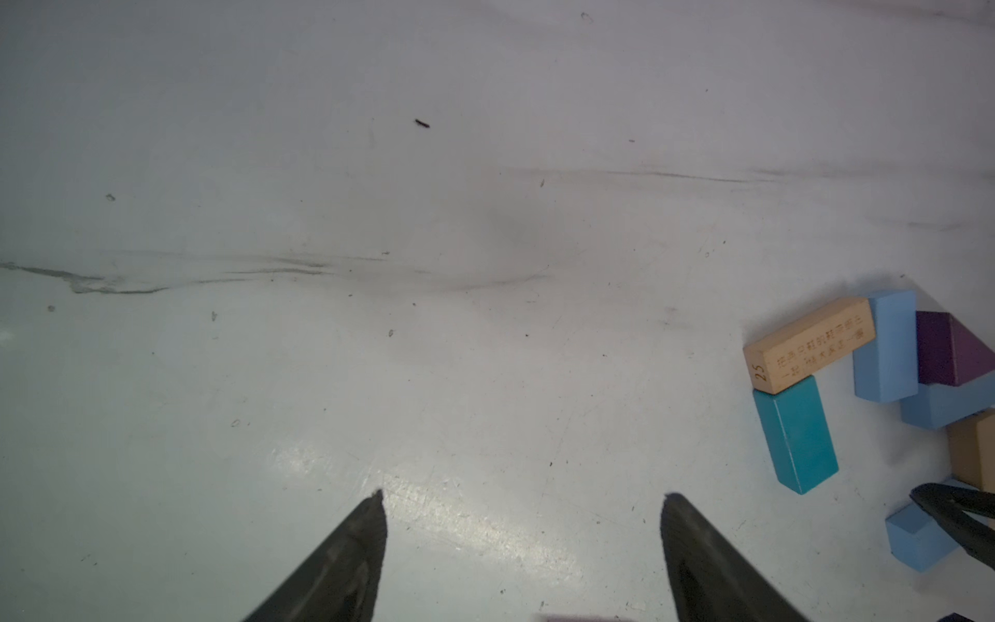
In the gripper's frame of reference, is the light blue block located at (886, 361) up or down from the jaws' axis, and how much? down: 0.029 m
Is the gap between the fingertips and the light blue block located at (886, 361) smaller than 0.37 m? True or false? true
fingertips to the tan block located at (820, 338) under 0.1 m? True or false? false
